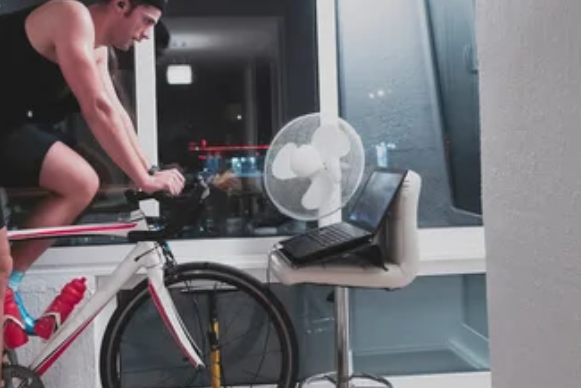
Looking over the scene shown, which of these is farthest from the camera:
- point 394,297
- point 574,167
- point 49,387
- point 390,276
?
point 394,297

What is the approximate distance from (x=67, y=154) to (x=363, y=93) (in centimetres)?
116

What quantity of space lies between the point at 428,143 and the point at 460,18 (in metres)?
0.52

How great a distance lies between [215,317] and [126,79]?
36.1 inches

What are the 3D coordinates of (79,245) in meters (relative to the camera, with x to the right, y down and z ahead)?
(-0.76, 0.19, 2.36)

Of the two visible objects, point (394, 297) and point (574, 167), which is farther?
point (394, 297)

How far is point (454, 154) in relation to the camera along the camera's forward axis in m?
2.72

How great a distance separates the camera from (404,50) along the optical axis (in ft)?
8.66

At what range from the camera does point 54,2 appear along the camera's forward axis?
73.2 inches

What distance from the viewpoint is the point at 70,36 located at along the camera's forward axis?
182 centimetres

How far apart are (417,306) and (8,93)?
5.81 feet

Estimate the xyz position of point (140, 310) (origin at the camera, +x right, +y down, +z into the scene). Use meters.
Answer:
(-0.55, 0.42, 2.41)

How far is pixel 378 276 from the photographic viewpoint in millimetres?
1958

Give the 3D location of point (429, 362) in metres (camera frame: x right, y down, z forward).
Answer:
(0.55, 0.66, 2.75)

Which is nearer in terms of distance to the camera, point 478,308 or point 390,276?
point 390,276

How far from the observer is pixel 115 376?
2.27 m

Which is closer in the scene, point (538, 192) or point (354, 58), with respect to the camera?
point (538, 192)

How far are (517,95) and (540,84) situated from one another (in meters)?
0.10

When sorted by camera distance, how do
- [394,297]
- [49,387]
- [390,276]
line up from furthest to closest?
[394,297] > [49,387] > [390,276]

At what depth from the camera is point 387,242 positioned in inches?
80.5

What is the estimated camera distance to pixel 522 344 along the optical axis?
145 cm

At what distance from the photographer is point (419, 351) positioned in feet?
9.07

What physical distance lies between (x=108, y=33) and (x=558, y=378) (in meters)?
1.56
